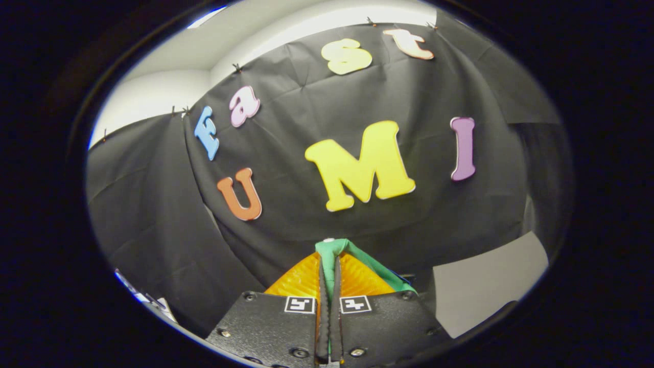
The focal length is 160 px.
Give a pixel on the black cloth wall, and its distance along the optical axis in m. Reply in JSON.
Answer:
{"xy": [409, 214], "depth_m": 0.612}

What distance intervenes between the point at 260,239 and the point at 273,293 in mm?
894

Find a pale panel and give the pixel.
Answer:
(485, 281)

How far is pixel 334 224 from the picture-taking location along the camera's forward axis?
27.51 inches

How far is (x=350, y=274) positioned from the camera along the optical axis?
9.6cm

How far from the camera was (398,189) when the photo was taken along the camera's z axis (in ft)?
1.91

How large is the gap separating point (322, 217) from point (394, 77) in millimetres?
724

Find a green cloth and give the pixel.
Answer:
[332, 250]

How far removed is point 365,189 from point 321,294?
1.830ft

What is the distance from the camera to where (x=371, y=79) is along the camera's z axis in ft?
1.56

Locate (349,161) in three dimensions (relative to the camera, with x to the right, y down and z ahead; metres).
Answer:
(0.064, -0.100, 0.592)

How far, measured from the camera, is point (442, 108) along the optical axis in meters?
0.45

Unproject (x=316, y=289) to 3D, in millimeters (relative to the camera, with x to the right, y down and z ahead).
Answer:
(-9, 70, 78)

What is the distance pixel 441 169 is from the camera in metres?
0.53

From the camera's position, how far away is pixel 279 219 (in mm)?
759

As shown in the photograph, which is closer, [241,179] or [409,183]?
[409,183]

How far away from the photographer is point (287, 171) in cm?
66.8

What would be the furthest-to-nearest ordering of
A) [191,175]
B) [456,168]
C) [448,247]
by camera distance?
[191,175]
[448,247]
[456,168]

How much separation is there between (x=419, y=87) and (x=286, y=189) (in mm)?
731

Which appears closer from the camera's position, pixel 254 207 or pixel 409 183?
pixel 409 183
